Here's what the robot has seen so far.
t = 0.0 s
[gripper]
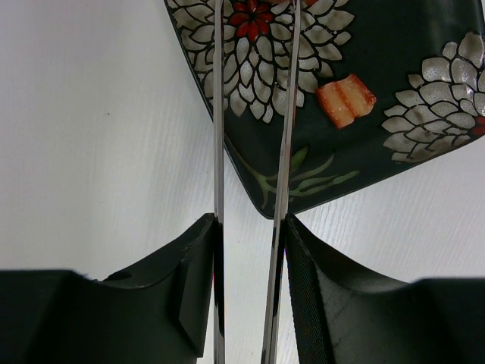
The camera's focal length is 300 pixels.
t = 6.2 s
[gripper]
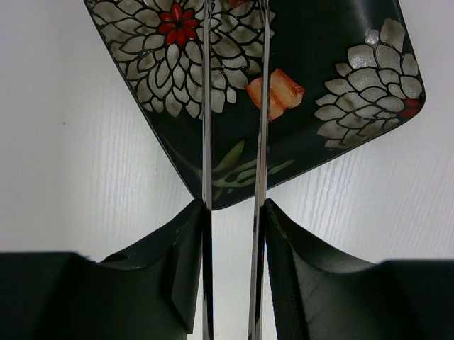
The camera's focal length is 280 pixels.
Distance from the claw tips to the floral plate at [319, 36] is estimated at 148 mm.
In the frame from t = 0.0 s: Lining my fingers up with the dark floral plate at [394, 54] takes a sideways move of 106 mm to the right.
